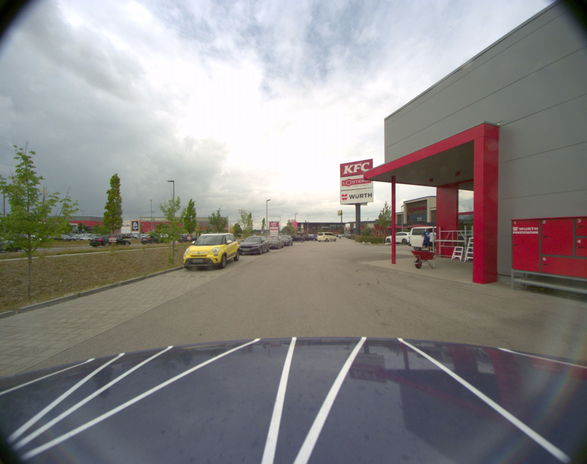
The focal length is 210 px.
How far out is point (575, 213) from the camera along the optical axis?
14.5ft

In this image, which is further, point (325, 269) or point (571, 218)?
point (325, 269)

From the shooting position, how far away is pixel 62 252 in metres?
16.9

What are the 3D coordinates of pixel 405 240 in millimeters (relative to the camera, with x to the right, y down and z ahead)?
(14887, 787, 27783)

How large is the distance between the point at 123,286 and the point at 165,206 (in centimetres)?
1006

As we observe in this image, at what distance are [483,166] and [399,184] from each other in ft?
16.8

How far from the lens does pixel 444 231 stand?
11285mm

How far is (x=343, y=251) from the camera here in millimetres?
19109

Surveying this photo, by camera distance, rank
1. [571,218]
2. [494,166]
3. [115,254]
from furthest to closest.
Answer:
[115,254] > [494,166] > [571,218]

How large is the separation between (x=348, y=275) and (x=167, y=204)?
1409 cm

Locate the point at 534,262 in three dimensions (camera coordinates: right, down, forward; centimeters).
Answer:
(530, 62, 455)

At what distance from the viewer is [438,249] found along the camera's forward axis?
38.1ft

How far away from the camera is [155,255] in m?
17.9

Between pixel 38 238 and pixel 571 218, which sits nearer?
pixel 571 218

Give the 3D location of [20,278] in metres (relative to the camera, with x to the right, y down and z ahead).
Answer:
(-12.61, 2.01, 9.49)

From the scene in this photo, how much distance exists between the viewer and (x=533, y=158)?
198 inches

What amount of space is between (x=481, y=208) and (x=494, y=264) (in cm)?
161

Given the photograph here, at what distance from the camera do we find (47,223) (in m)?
8.23

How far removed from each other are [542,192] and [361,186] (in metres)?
48.4

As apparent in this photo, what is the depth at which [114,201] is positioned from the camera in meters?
19.9

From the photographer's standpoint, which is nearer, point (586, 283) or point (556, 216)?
point (586, 283)

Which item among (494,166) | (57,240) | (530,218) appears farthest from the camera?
(57,240)

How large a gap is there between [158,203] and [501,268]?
18.5m
